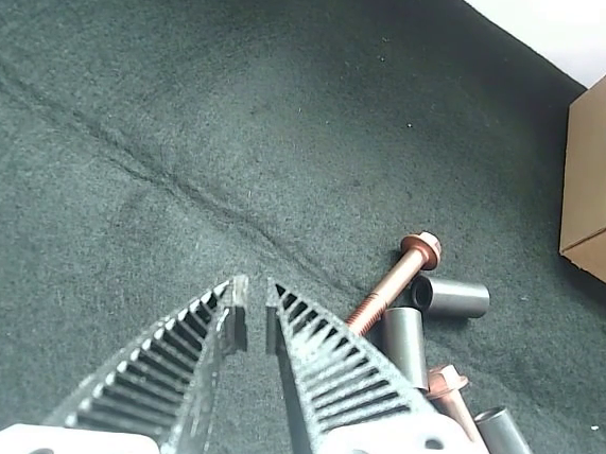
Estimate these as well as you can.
which of the spot at (x=298, y=283) and the spot at (x=132, y=428) does the camera see from farther away
=> The spot at (x=298, y=283)
How far into the scene is the spot at (x=120, y=188), counting from the camera?
=> 18.2 cm
what depth is the spot at (x=278, y=171) at
=> 21.8 cm
For this image, determine the depth of the spot at (x=541, y=364).
=> 23.6 cm
Is the spot at (x=242, y=103) less than 50 cm from the camera?
=> Yep
Report the depth value at the spot at (x=407, y=363).
=> 18.7 cm
